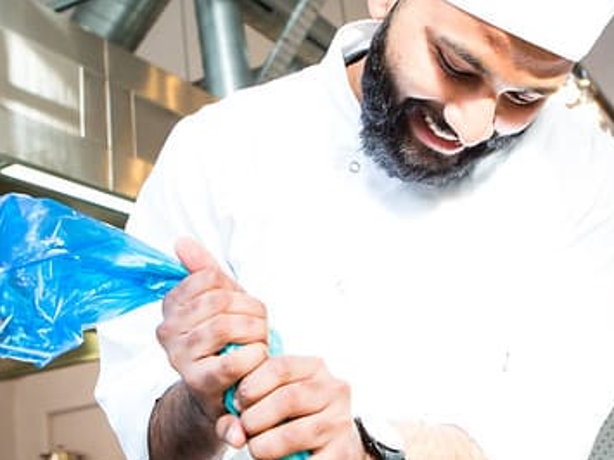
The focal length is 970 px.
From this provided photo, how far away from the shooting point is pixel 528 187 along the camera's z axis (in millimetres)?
1200

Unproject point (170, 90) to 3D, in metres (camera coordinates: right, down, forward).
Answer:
(-0.39, -0.40, 2.82)

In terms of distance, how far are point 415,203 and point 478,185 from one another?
0.08 metres

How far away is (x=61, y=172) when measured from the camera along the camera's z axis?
7.60ft

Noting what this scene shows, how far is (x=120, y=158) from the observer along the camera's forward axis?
2.50m

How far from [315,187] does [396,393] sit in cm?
28

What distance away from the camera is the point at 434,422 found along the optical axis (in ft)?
3.44

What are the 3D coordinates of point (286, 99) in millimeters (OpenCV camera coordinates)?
(-27, -174, 1303)

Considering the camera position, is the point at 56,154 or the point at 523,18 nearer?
the point at 523,18

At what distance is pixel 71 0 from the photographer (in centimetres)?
324

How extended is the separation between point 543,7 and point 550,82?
3.3 inches

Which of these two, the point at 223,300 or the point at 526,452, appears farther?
the point at 526,452

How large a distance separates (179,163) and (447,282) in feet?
1.23

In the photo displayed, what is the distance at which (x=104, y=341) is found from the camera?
3.53ft

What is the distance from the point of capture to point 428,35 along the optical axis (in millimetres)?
1117

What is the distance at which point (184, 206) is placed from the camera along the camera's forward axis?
4.08 feet

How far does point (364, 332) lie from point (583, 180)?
0.34 m

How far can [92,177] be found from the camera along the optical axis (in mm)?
2397

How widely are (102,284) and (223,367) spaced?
3.9 inches

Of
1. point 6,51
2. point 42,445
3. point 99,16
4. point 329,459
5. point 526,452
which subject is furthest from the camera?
point 42,445

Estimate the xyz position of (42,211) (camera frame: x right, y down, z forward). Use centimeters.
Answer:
(-17, -1, 64)

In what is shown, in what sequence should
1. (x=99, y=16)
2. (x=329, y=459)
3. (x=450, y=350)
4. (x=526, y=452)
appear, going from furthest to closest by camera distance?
(x=99, y=16) → (x=450, y=350) → (x=526, y=452) → (x=329, y=459)

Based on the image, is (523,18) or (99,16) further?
(99,16)
